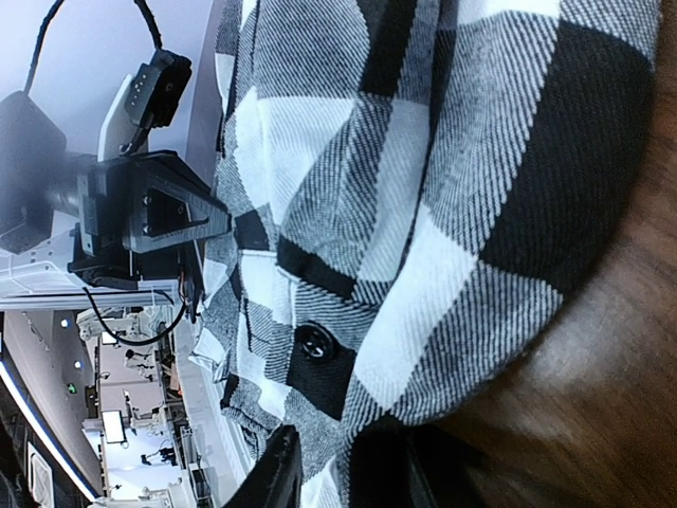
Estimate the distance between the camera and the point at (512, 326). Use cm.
5.4 centimetres.
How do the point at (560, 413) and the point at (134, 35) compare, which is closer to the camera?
The point at (560, 413).
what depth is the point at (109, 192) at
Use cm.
19.7 centimetres.
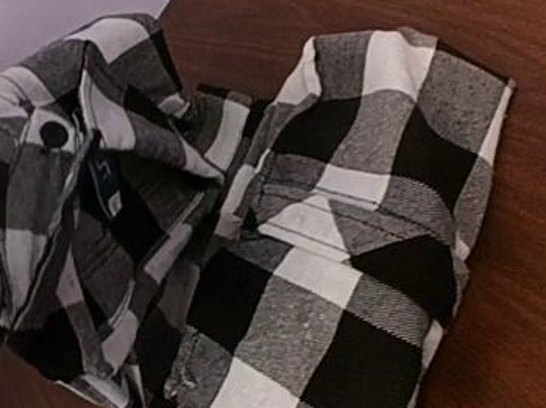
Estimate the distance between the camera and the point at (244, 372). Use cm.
21.6 centimetres.
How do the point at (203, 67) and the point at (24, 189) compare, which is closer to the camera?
The point at (24, 189).
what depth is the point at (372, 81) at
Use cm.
24.0 centimetres.
